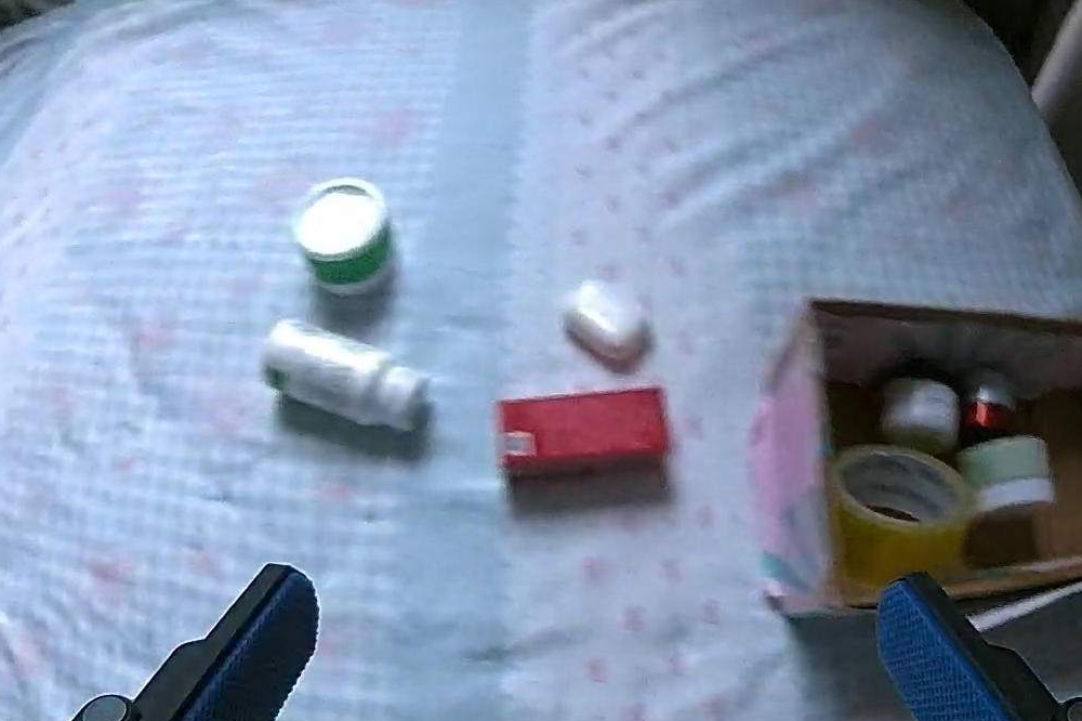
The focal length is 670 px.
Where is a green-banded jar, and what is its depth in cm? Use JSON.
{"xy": [346, 234], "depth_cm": 43.5}
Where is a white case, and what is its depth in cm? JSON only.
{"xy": [608, 324], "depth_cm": 46.6}
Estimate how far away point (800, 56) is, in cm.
61.8
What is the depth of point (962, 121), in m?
0.609
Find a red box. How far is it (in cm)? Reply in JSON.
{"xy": [581, 429], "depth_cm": 40.9}
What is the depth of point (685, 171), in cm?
53.8
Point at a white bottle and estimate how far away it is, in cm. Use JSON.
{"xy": [346, 375], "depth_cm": 40.5}
